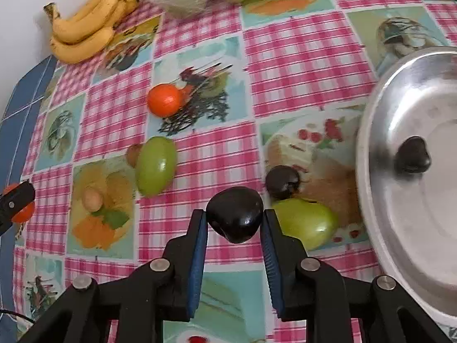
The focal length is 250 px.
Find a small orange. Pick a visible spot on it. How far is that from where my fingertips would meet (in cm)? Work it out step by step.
Where the fingertips would meet: at (232, 221), depth ~ 12.9 cm
Small orange: at (164, 97), depth ~ 24.4 cm
Ahead = object depth - fingertip depth = 24.4 - 12.9 = 11.5 cm
Right of the fingertips ~ -6.8 cm
Down from the fingertips ~ -9.0 cm
Straight-line distance = sqrt(ahead**2 + right**2 + down**2) = sqrt(11.5**2 + (-6.8)**2 + (-9.0)**2) = 16.1 cm
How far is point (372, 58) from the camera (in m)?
0.215
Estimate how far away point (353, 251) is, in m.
0.163
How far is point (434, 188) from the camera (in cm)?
15.5
